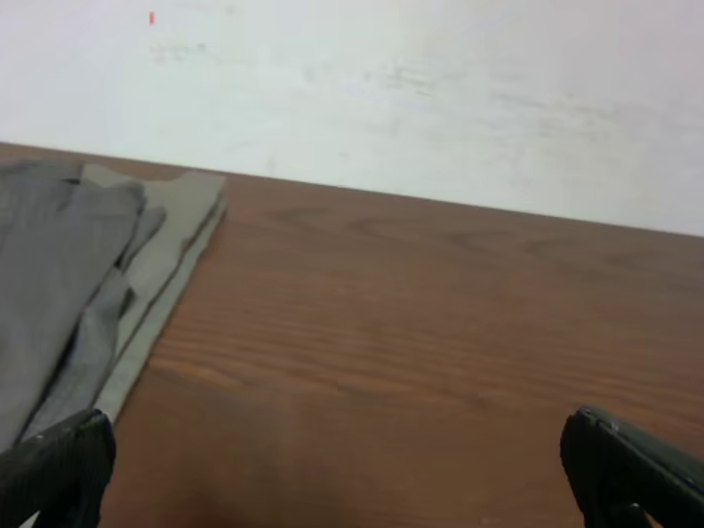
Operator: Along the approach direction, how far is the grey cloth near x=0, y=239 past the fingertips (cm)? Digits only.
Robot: 25.8
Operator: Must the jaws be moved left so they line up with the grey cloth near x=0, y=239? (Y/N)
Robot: Y
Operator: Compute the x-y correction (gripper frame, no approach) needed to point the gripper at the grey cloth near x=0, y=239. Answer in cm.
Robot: left by 25.9 / down by 6.8
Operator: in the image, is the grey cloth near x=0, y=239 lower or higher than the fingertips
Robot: higher
